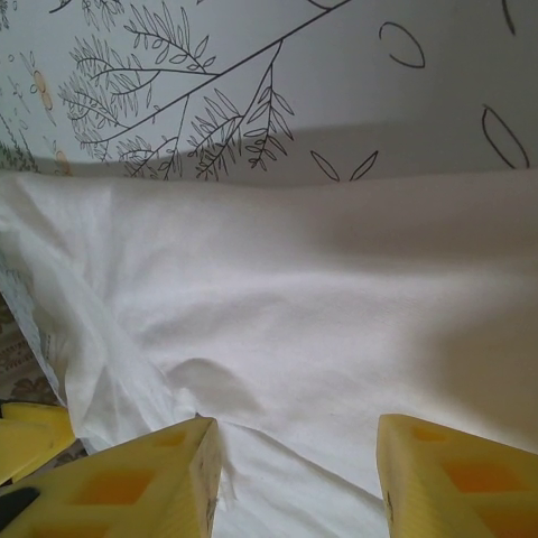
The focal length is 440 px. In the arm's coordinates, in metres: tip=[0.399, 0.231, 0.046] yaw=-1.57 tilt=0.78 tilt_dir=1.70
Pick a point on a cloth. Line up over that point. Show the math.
Cloth: pixel (473, 303)
Spot straight below the gripper: (381, 363)
Error right in the image ≈ 0.019 m
Error up in the image ≈ 0.028 m
Image right, in the arm's axes = (cos(yaw), sin(yaw)) = (cos(-1.57), sin(-1.57)) = (0.001, -1.000)
Image up, in the arm's axes = (-sin(yaw), cos(yaw)) = (1.000, 0.001)
Move = error right × image right + error up × image up = 0.019 × (0.001, -1.000) + 0.028 × (1.000, 0.001) = (0.028, -0.019) m
New position = tip + move = (0.399, 0.231) + (0.028, -0.019) = (0.427, 0.212) m
Distance to move = √(0.028² + (-0.019)²) = 0.034 m
Lined up before moving (within 0.02 m)? 0.034 ≥ 0.02, so no
